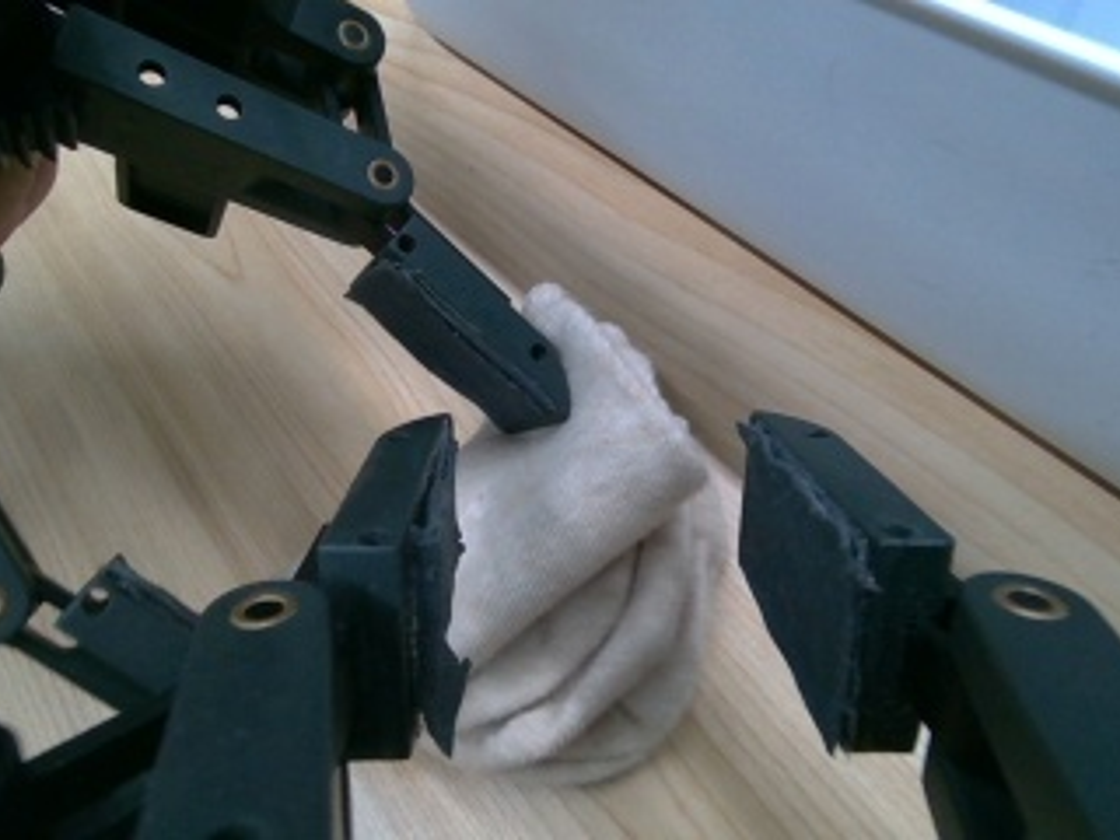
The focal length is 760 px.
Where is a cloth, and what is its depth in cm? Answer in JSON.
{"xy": [586, 502], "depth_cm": 11.7}
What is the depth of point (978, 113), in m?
0.100
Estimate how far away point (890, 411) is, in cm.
15.5
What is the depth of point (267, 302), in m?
0.202
